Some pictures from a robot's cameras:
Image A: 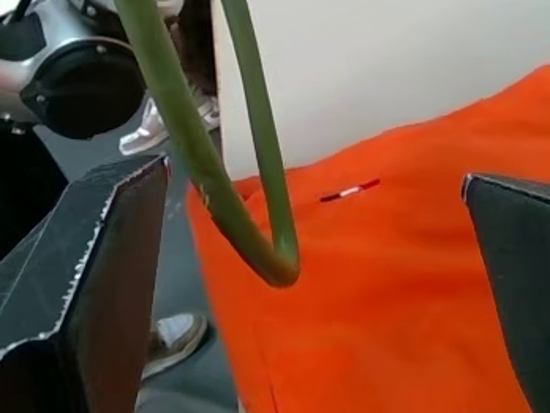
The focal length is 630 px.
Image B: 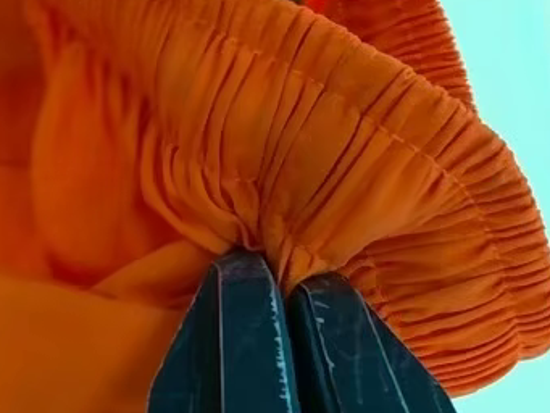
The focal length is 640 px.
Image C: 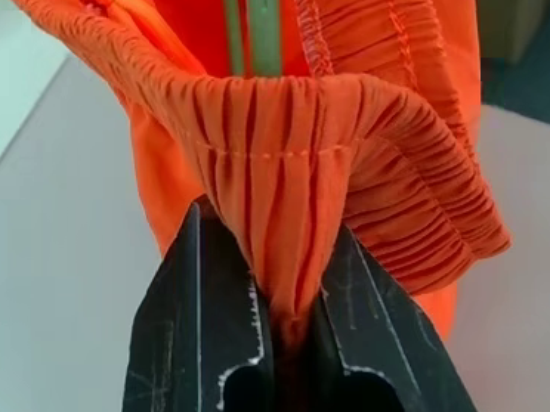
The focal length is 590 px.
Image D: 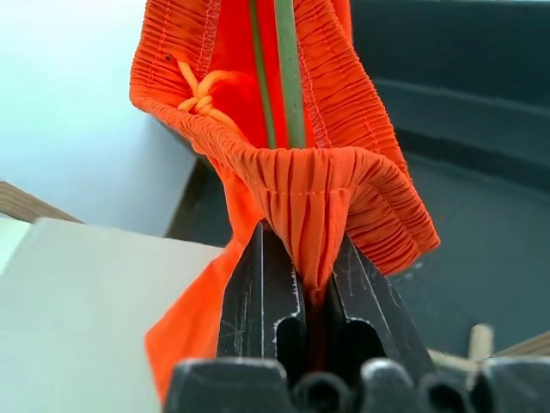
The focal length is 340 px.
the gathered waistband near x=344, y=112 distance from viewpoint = 5.0 inches
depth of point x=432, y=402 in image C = 2.4 inches
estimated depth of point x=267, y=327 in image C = 2.4 inches
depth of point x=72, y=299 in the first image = 2.5 inches
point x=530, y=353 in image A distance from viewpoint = 3.4 inches
